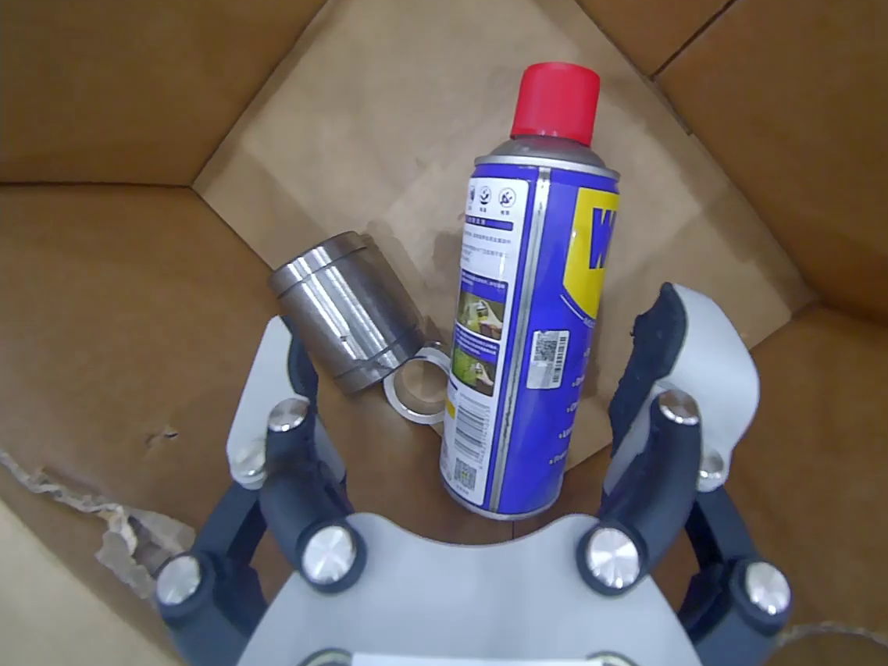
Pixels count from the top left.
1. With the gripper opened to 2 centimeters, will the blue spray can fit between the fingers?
No
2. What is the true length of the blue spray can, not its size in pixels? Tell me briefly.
I make the blue spray can about 19 centimeters.
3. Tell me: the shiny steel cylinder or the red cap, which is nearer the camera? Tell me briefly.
Closer: the red cap
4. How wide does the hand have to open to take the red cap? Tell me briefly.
It's about 3 centimeters across.
